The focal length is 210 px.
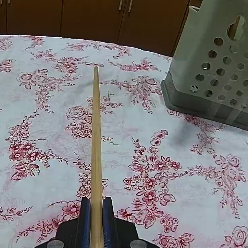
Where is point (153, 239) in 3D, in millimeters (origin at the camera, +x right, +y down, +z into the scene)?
(20, 71, 118)

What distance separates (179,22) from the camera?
124.5 cm

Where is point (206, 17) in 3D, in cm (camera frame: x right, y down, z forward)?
(7.4, -9.4, 15.8)

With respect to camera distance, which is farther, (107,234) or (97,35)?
(97,35)

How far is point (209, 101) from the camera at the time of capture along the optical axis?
220 mm

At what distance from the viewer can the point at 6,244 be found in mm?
92

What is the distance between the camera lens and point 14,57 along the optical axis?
23.8 cm

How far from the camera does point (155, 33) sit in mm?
1301

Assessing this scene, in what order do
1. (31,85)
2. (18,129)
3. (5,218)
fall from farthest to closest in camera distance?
1. (31,85)
2. (18,129)
3. (5,218)

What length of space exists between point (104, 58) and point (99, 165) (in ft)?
0.589

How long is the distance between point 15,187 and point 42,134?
0.168 ft

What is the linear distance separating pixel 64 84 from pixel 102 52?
0.104 m

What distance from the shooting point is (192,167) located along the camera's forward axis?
172 mm

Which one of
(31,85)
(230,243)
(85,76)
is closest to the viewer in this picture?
(230,243)

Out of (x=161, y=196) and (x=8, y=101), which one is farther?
(x=8, y=101)

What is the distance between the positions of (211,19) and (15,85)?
19.9 centimetres

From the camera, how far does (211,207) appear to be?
5.76 inches

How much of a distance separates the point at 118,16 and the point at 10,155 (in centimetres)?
128.9

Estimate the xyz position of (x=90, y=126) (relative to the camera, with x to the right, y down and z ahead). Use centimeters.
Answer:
(-2.8, 0.2, 17.7)

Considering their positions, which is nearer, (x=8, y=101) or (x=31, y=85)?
(x=8, y=101)

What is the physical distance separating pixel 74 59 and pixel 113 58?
2.19 inches

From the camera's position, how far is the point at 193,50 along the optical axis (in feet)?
0.604

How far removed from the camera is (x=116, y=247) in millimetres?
72
